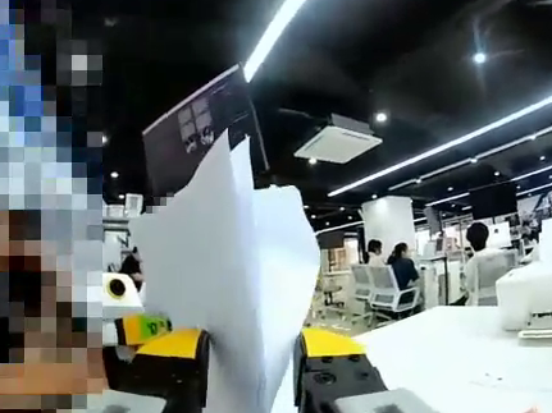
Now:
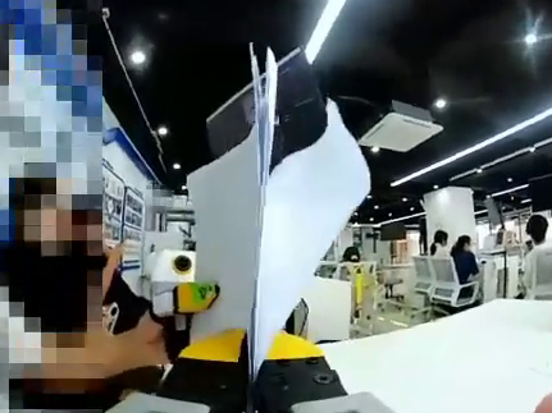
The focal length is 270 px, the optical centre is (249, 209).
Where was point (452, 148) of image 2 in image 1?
[392, 160]
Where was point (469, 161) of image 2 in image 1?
[409, 172]
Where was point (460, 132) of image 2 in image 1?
[400, 144]
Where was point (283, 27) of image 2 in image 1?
[224, 44]
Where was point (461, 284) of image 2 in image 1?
[401, 290]
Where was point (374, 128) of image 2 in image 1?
[312, 141]
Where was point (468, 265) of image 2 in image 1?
[407, 271]
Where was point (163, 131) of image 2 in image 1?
[103, 140]
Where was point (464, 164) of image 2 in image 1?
[403, 174]
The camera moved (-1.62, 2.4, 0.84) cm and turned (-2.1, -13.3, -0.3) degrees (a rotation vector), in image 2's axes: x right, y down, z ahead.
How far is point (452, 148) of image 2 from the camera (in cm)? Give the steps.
Same point in image 1: (392, 160)
Lens distortion: too large to triangulate
Estimated depth: about 364.4 cm
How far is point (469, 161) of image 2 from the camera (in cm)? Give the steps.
Same point in image 1: (409, 172)
Lens distortion: too large to triangulate
Estimated depth: about 401.2 cm
